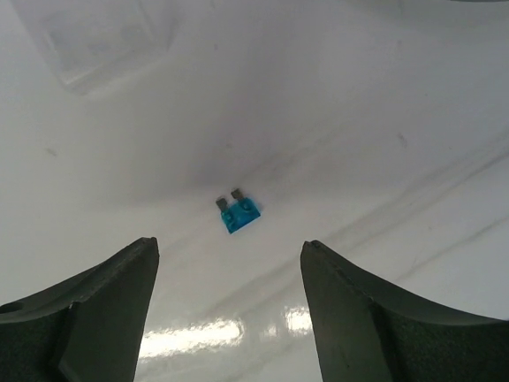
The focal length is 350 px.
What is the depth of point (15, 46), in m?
0.163
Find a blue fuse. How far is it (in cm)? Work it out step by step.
Pixel: (238, 215)
Endpoints: (221, 218), (251, 200)
Size in pixels = √((251 - 221)² + (218 - 200)²) = 35 px
Actual size ≈ 1.8 cm
Distance from the camera = focal length · actual size / size in pixels = 350 · 1.8 / 35 = 18.0 cm
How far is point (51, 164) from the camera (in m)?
0.175
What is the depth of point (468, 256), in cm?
19.4
